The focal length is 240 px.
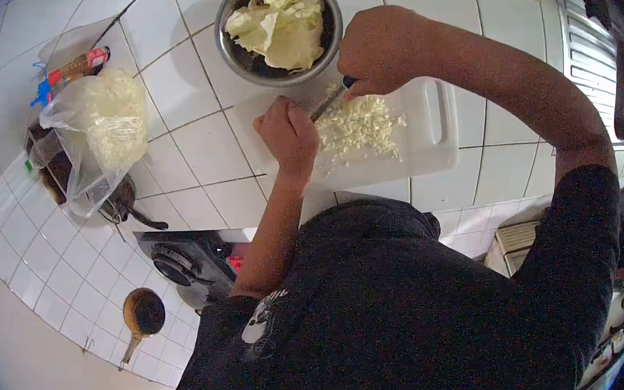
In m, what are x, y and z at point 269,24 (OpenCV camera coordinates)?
(-0.049, -0.206, 0.225)

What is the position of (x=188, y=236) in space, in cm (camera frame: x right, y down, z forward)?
(-49.9, 16.8, 84.9)

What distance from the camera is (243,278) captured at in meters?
0.371

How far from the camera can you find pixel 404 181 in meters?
0.437

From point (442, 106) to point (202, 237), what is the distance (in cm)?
91.9

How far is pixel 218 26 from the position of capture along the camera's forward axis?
0.239m

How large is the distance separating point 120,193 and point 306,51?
2.114 ft

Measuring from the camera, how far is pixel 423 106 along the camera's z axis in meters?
0.332

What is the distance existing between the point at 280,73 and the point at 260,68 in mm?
28

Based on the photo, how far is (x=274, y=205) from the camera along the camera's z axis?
1.233ft

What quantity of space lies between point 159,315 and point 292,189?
4.027 feet

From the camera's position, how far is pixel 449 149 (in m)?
0.369

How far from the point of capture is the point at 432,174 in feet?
1.357

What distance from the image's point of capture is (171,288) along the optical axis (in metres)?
1.166

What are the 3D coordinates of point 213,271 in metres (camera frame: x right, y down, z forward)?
(-0.409, 0.322, 0.884)

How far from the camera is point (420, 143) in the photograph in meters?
0.377
